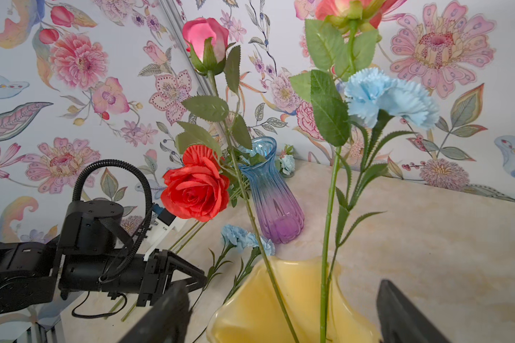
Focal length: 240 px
Query: Shifting the gripper to the camera's left: is that moving closer to the blue bloom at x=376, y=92?
Result: no
Query: Splitting the image down the middle, would the right piece hold less or more of the blue bloom than the left piece?
Result: more
